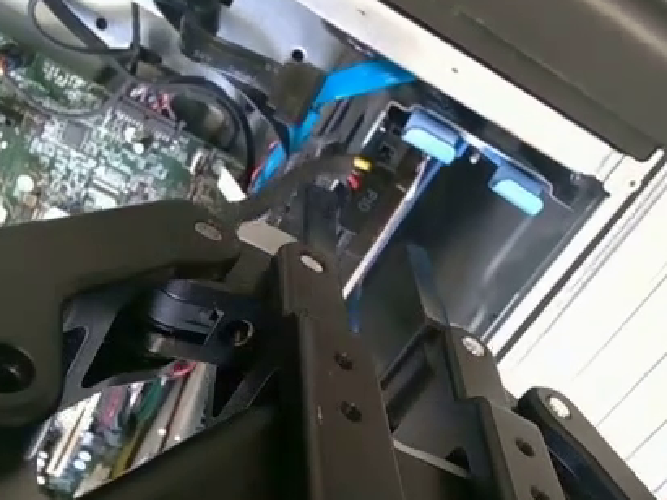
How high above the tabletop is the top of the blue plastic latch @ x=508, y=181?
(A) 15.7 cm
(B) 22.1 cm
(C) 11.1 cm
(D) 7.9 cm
(A) 15.7 cm
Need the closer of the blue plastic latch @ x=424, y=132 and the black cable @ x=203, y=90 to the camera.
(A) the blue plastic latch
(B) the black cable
(A) the blue plastic latch
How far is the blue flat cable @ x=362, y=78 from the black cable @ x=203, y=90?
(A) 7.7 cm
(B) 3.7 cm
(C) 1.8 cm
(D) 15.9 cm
(D) 15.9 cm
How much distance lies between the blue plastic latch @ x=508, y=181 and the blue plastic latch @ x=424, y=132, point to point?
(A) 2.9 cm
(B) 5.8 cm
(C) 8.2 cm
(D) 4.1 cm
(A) 2.9 cm
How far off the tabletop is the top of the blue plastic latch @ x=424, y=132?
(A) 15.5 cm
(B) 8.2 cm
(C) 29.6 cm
(A) 15.5 cm
